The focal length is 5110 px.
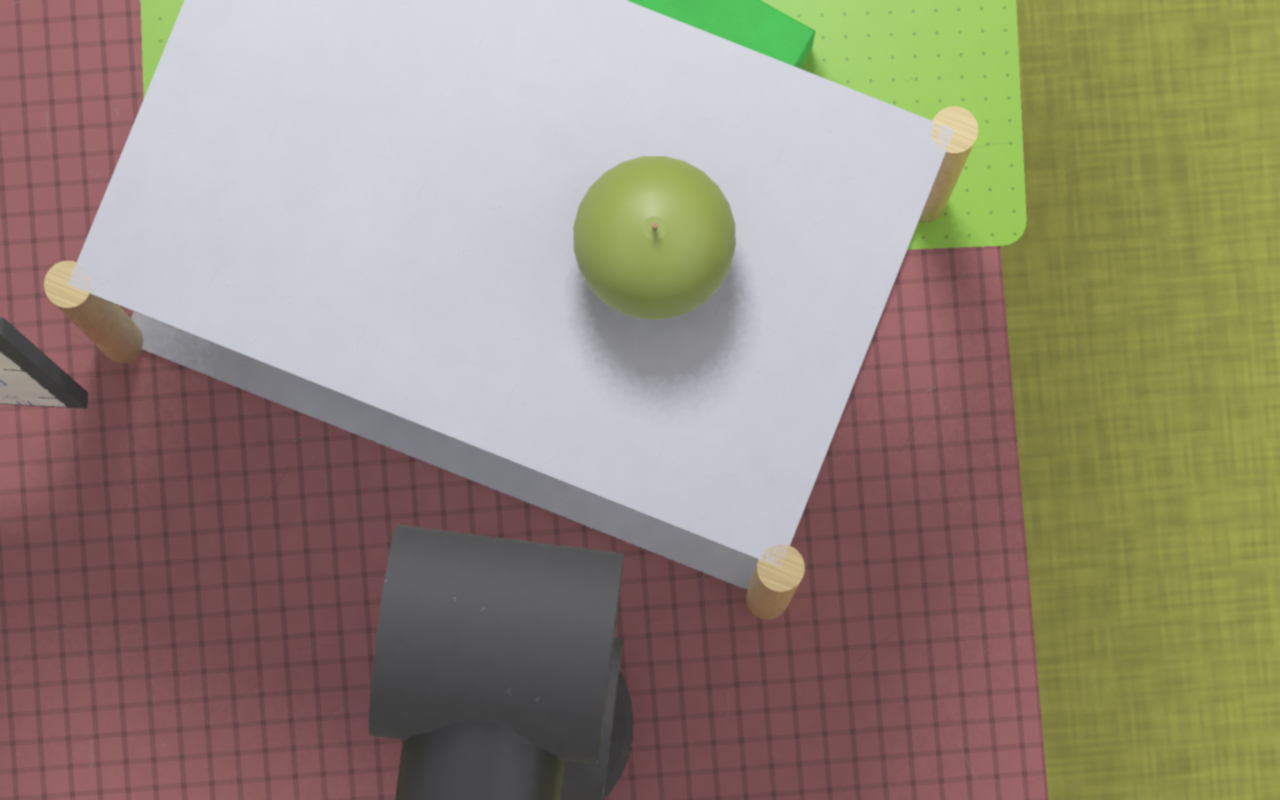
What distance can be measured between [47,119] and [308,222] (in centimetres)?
30.1

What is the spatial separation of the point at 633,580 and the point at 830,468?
0.114 meters

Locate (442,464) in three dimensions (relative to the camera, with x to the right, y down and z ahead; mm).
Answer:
(-99, 32, 2553)

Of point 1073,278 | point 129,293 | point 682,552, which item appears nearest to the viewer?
point 129,293

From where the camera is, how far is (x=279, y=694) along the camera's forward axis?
2548mm

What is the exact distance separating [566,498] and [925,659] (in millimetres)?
196

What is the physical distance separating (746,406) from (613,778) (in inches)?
10.89

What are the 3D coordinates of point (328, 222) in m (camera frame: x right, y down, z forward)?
(-0.142, -0.081, 2.321)

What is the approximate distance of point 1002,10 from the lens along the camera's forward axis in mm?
2580

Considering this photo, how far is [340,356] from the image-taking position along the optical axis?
2.315 m

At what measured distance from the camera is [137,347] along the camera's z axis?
254.3 cm

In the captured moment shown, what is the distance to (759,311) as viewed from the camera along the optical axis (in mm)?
2317

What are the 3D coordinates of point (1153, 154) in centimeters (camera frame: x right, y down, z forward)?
(32.3, -15.4, 321.2)

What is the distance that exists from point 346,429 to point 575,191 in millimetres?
283

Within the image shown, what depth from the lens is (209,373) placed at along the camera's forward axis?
255.8 centimetres

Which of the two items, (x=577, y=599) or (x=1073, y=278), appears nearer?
(x=577, y=599)

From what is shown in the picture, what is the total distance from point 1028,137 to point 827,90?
0.901 metres

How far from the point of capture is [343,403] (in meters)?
2.556

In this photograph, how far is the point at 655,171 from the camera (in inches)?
89.16

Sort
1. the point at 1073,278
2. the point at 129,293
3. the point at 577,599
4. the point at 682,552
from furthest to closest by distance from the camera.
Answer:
the point at 1073,278, the point at 682,552, the point at 129,293, the point at 577,599

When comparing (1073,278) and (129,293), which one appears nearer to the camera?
(129,293)

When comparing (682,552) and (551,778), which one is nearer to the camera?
(551,778)

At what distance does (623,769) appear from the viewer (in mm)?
2518
